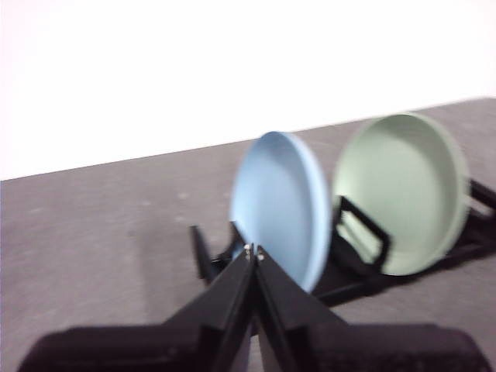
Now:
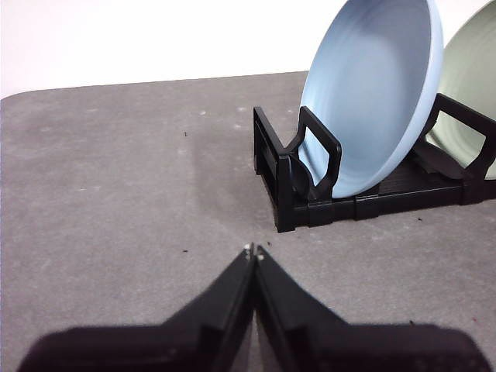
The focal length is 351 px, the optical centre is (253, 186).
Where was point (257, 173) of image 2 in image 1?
[200, 278]
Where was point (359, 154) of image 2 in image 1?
hidden
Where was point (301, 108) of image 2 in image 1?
[231, 223]
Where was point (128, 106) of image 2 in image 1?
[72, 201]
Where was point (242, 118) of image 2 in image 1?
[184, 207]
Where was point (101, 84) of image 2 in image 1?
[42, 172]
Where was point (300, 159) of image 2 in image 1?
hidden
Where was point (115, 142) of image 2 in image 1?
[62, 251]
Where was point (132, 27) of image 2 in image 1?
[70, 119]
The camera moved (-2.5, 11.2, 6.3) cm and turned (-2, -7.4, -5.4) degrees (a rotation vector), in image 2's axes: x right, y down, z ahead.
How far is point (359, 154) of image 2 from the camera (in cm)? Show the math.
In image 1: hidden, so can't triangulate
Depth ≈ 33.1 cm
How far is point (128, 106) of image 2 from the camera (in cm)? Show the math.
In image 1: (72, 201)
Lens distortion: small
Corrected for the turn = (72, 201) rotated by (2, 7.4, 5.4) degrees = (126, 174)
Disparity in y = 174 - 106 = 68 px
Pixels from centre = 174 - 186 = -12 px
Depth = (focal length × move down - pixels from centre × move ahead) / disparity = (351 × 11.2 - (-12) × 6.3) / 68 = (3931.2 - (-75.6)) / 68 = 4006.8 / 68 = 58.9 cm
